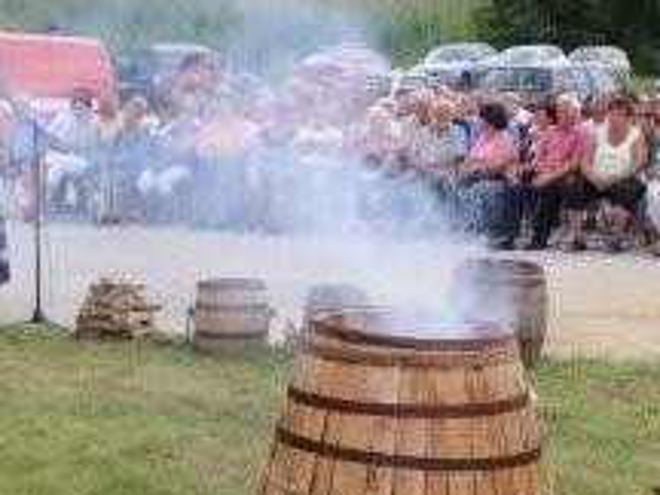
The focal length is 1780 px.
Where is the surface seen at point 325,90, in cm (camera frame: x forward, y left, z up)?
(1686, 4, 148)

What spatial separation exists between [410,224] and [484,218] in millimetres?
719

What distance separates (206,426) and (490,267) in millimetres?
1848

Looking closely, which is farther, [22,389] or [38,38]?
[38,38]

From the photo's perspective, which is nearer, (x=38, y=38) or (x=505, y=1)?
(x=38, y=38)

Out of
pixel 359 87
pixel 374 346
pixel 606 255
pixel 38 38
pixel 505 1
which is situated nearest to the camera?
pixel 374 346

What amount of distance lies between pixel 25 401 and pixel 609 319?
445 cm

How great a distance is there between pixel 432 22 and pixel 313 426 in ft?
82.7

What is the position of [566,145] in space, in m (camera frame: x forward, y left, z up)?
(15.48, -2.07, 0.89)

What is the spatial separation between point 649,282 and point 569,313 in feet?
5.96

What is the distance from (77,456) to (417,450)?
2.16 metres

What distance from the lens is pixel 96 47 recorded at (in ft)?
77.6

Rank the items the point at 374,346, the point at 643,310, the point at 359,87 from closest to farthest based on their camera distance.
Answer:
the point at 374,346
the point at 643,310
the point at 359,87

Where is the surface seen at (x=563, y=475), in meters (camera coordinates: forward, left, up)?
(7.15, -0.95, -0.92)

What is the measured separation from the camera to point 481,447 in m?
5.56

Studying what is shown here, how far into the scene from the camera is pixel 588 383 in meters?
8.88

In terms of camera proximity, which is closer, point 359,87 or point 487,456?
point 487,456

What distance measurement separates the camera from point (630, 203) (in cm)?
1533

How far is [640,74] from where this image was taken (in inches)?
1967

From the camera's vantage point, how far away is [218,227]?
16.4m

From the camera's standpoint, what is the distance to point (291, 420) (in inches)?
225

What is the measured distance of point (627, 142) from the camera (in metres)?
15.3

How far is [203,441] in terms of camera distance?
7.53 m
